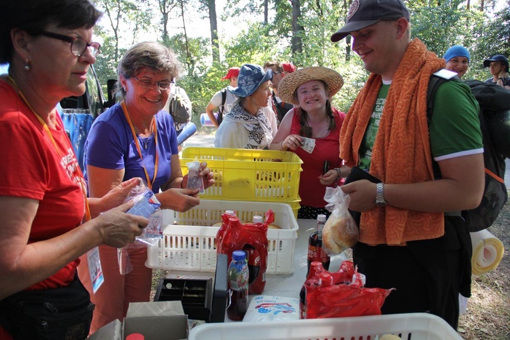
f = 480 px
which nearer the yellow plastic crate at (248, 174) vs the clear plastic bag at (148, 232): clear plastic bag
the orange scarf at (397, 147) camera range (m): 1.5
